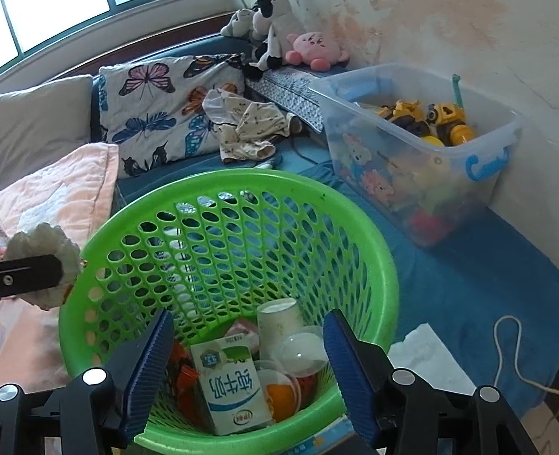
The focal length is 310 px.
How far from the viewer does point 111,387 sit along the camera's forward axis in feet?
0.21

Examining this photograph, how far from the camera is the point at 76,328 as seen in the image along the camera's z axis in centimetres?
19.8

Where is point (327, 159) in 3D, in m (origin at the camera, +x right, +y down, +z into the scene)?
(0.141, -0.198, 0.897)

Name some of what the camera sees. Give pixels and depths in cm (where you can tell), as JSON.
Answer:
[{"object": "basket", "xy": [353, 232], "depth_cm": 27.1}, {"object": "paper cup", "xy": [278, 322], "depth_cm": 37.4}, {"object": "clear plastic toy bin", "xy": [422, 146]}, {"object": "white tissue", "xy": [426, 355], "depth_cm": 44.2}, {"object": "milk carton", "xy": [232, 390], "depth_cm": 29.9}, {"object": "blue bed", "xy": [474, 272], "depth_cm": 53.7}]

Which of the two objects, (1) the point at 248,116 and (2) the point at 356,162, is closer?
(2) the point at 356,162

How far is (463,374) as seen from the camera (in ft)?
1.33

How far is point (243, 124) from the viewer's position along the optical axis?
1007 mm

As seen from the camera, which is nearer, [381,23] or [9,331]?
[9,331]

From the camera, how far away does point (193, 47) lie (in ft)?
3.75

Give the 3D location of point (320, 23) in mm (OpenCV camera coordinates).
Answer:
(173, -765, 998)

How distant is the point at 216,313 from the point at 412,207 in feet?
1.37

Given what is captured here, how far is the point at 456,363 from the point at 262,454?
0.42 m

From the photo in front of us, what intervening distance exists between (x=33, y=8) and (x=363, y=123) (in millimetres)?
2169

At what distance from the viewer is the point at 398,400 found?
69mm

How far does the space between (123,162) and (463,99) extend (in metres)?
1.09

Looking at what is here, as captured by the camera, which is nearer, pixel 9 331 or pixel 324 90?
pixel 9 331

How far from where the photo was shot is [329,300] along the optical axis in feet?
1.11

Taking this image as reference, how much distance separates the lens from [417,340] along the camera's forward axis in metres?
0.47
